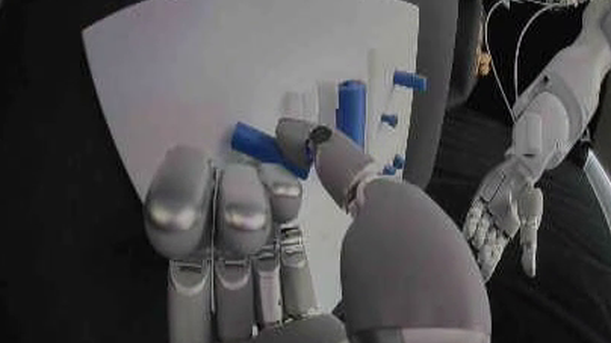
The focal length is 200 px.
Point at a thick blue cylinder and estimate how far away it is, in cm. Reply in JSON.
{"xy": [351, 94], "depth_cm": 15.4}
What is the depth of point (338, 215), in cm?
25.2
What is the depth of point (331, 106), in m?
0.181
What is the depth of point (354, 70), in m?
0.186
